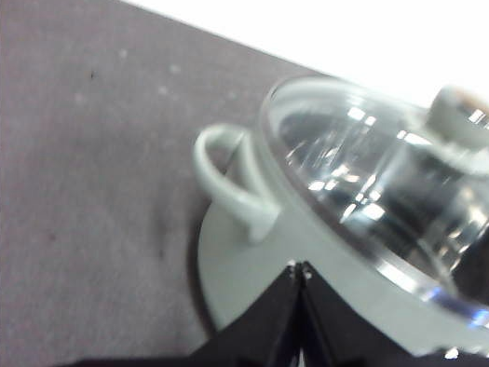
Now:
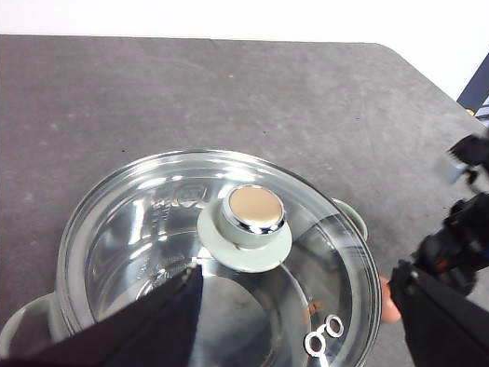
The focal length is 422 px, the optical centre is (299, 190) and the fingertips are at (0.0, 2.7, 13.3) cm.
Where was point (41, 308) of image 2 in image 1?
[233, 141]
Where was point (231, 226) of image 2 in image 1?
[451, 108]
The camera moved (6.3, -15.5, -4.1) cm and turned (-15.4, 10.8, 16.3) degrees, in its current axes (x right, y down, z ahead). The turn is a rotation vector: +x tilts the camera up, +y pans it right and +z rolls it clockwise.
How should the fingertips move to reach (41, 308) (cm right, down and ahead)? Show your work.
Same point in image 1: (233, 141)
Lens distortion: small
Without the rotation = (233, 141) rotated by (15.4, -10.8, -16.3) degrees = (111, 51)
Parallax in y = 51 - 308 = -257 px
Pixels from centre = 51 - 190 = -139 px
Depth = (focal length * move down - pixels from centre * move ahead) / parallax = (422 * (-15.5) - (-139) * (-4.1)) / (-257) = (-6541 - 569.9) / (-257) = -7110.9 / (-257) = 27.7 cm
Right of the camera = (x - centre x) * depth / focal length = (41 - 299) * 27.7 / 422 = -16.9 cm
Down from the camera = (y - centre y) * depth / focal length = (308 - 190) * 27.7 / 422 = 7.7 cm
Offset = (right, down, depth) - fingertips = (-16.9, 7.7, 27.7) - (0.0, 2.7, 13.3) = (-16.9, 5.0, 14.4) cm
Between the fingers? no
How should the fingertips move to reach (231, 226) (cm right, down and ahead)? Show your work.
Same point in image 1: (451, 108)
Lens distortion: small
Without the rotation = (451, 108) rotated by (15.4, -10.8, -16.3) degrees = (331, -43)
Parallax in y = -43 - 226 = -269 px
Pixels from centre = -43 - 190 = -233 px
Depth = (focal length * move down - pixels from centre * move ahead) / parallax = (422 * (-15.5) - (-233) * (-4.1)) / (-269) = (-6541 - 955.3) / (-269) = -7496.3 / (-269) = 27.9 cm
Right of the camera = (x - centre x) * depth / focal length = (231 - 299) * 27.9 / 422 = -4.5 cm
Down from the camera = (y - centre y) * depth / focal length = (226 - 190) * 27.9 / 422 = 2.4 cm
Offset = (right, down, depth) - fingertips = (-4.5, 2.4, 27.9) - (0.0, 2.7, 13.3) = (-4.5, -0.3, 14.6) cm
Between the fingers? no
